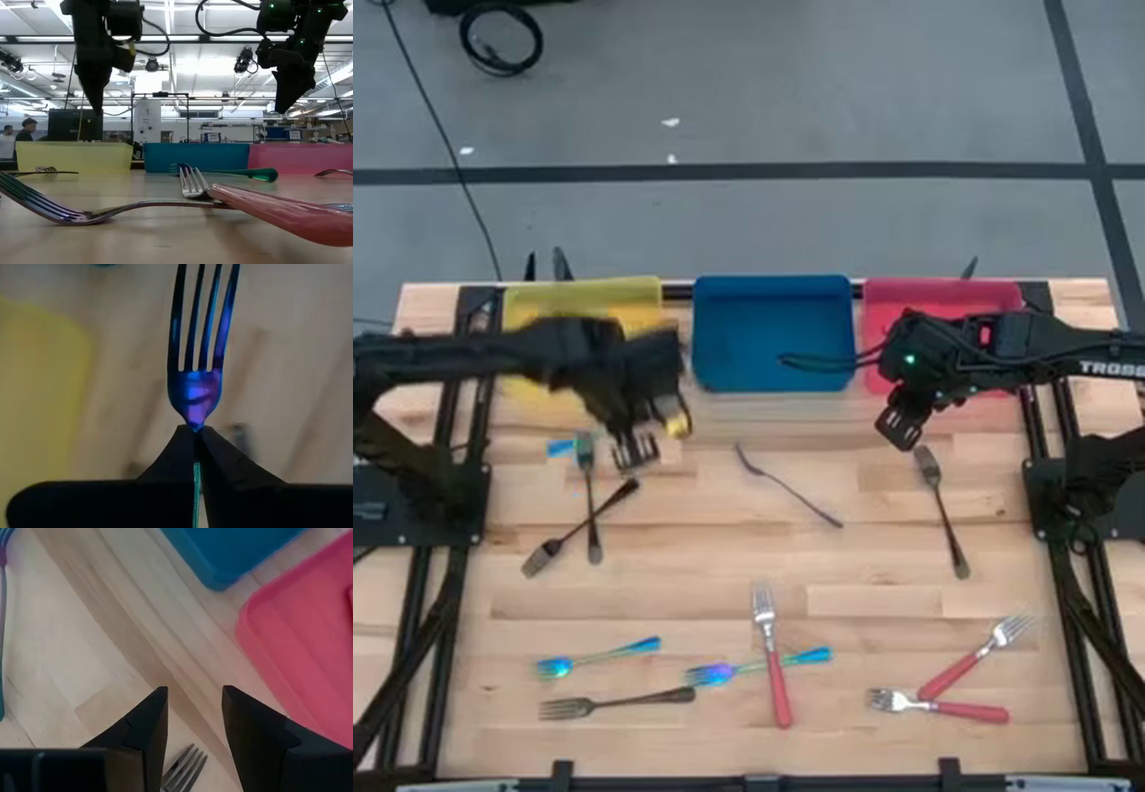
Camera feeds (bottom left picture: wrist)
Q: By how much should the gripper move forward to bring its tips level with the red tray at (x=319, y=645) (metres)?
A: About 0.130 m.
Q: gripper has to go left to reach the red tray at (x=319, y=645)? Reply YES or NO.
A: NO.
